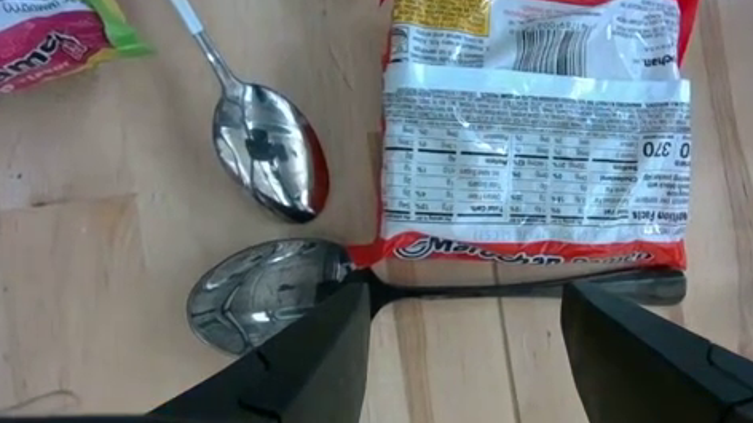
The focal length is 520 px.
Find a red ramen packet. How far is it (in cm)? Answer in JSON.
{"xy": [535, 160], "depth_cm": 19.0}
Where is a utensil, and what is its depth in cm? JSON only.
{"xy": [262, 131], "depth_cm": 18.8}
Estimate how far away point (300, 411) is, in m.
0.064
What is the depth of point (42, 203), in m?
0.181
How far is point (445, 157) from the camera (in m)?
0.182
